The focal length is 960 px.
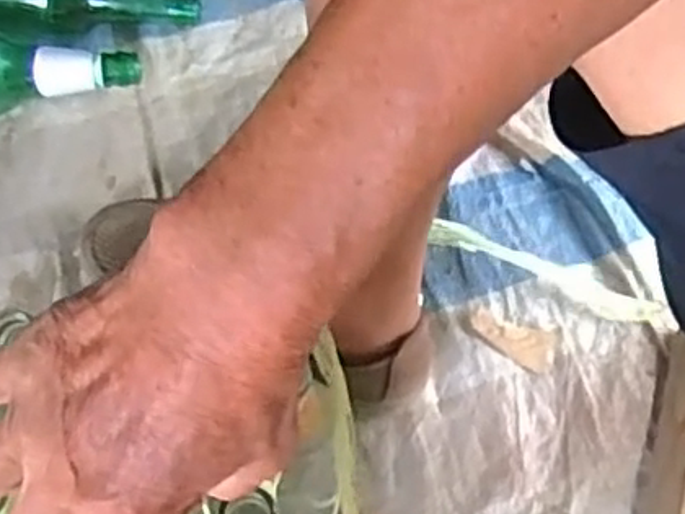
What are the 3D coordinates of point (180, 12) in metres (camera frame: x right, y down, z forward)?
(-0.136, -0.205, 0.807)

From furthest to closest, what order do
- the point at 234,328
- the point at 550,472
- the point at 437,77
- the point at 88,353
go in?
1. the point at 550,472
2. the point at 88,353
3. the point at 234,328
4. the point at 437,77

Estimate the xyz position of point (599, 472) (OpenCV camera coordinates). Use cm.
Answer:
(18.1, 15.2, 68.2)

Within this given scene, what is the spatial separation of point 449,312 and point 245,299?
44.7 centimetres

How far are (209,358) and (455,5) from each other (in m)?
0.131

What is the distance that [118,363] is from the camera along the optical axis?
1.040 feet

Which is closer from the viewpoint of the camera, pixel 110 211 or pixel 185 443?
pixel 185 443

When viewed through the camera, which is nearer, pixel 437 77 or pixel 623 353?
pixel 437 77

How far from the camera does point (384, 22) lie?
0.861 feet

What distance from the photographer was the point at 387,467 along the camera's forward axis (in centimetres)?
68.3

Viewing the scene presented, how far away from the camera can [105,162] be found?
790 millimetres

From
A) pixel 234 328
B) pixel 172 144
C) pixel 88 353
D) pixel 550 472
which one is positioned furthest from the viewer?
pixel 172 144

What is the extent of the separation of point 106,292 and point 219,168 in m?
0.069

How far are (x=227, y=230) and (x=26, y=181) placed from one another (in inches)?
21.28

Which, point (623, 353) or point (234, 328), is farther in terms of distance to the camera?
point (623, 353)

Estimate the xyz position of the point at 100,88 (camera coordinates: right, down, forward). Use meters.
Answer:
(-0.200, -0.139, 0.795)

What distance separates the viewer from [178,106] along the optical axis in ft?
2.648

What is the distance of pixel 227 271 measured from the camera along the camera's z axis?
0.956 feet

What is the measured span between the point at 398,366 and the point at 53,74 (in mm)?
372

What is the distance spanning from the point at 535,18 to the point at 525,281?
496mm

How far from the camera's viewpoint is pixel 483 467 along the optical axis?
0.679m

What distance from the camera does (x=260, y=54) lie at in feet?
2.746

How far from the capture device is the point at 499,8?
0.827 ft
